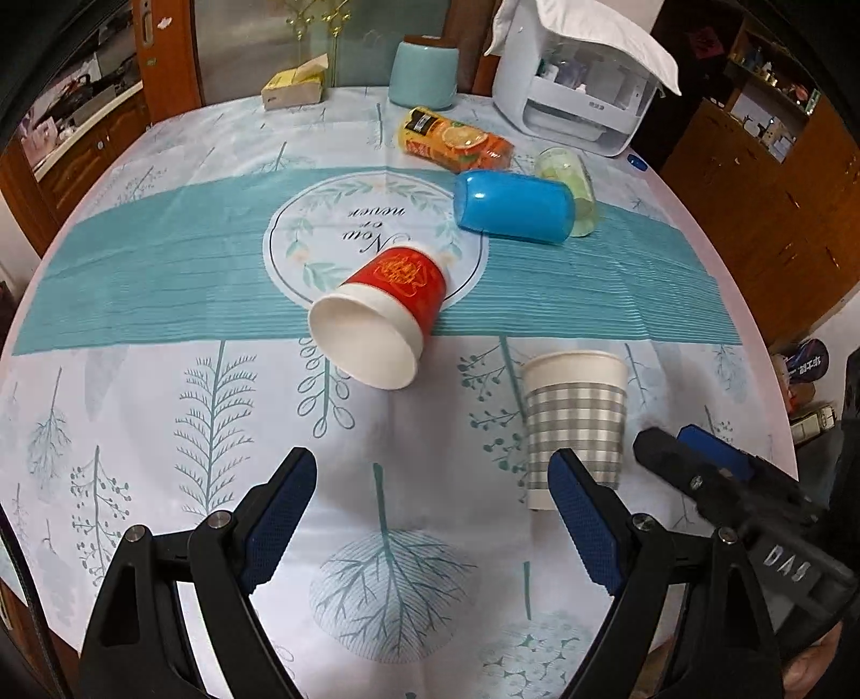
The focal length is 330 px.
Which of the grey-checked paper cup located at (574, 391) or the blue tumbler could the wrist camera touch with a longer straight move? The blue tumbler.
Imagine looking back at the camera from the far side of the scene. Would the red paper cup located at (371, 326) be on your left or right compared to the blue tumbler? Right.
Comparing closeness to the camera, which of these claims is a mistake: the grey-checked paper cup located at (574, 391) is nearer or the blue tumbler is nearer? The blue tumbler is nearer.
Along the image's horizontal, which way should someone push the red paper cup located at (371, 326) to move it toward the blue tumbler, left or right? Right.
Plotting raw top-origin pixel (x, y) centers on a standard y-up chart, which point sits nearer the chart's top, the blue tumbler or the grey-checked paper cup located at (574, 391)? The grey-checked paper cup.
